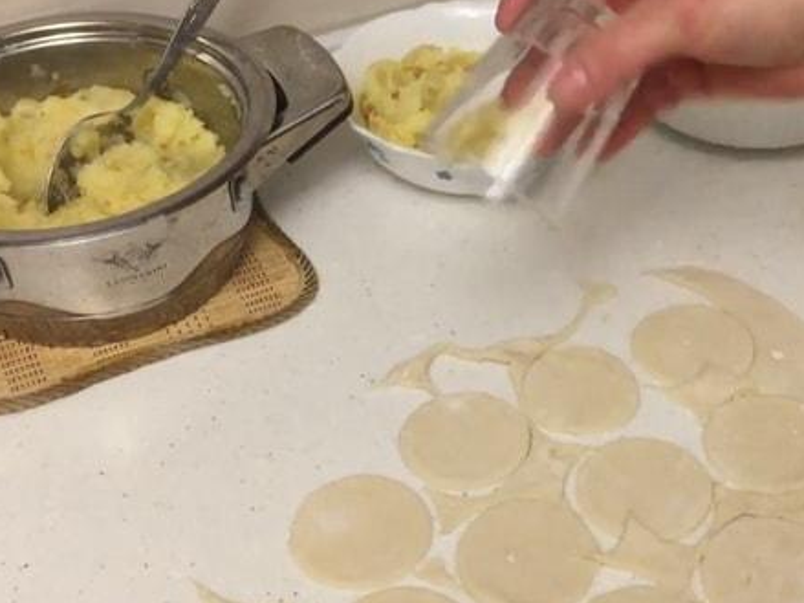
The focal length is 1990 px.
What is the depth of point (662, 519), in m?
0.92
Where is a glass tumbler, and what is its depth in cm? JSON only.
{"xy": [526, 110], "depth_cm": 88.0}
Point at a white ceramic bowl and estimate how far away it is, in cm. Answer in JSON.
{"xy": [777, 118], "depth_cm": 107.4}
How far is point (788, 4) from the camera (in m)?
0.83
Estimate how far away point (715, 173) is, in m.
1.09
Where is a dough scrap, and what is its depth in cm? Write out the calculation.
Pixel: (497, 350)
Opposite edges: (380, 385), (616, 294)
Span in the image = √((616 − 380)² + (385 − 294)²) = 253 px
True span ≈ 12.5 cm
Depth = focal length × true span ÷ span in the image = 1990 × 12.5 ÷ 253 = 98.3 cm
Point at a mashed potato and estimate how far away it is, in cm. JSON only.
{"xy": [26, 145], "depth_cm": 99.6}
